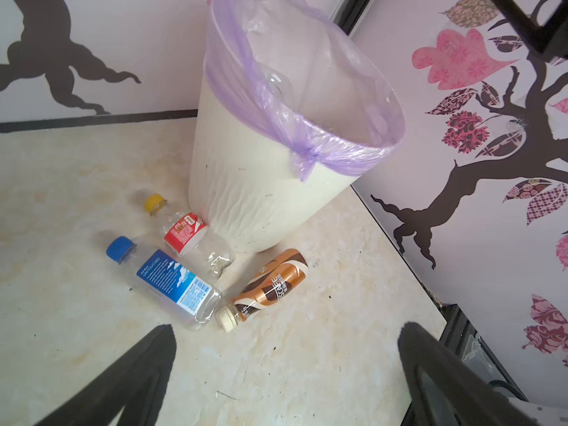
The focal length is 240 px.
### Check whether the distance from the camera to the pale marbled desk seen at (33,185) is below 10 centimetres. Answer yes or no.
No

### Check whether the distance from the camera to the cream cap seen at (227,319) is below 10 centimetres. Answer yes or no.
No

### Check whether the distance from the camera to the spot at pixel (300,389) is below 30 centimetres. Answer yes or no.
No

### Check whether the distance from the camera to the round cream-white ribbed plastic bin seen at (247,185) is below 54 centimetres. Answer yes or no.
Yes

### Check whether the distance from the camera to the spot at pixel (359,105) is below 59 centimetres. Answer yes or no.
Yes

### Check whether the distance from the camera to the spot at pixel (280,225) is below 50 centimetres. Answer yes or no.
Yes

### Give the depth of the spot at pixel (279,399) relative to the camera. Roughly is fine.
Around 36 centimetres

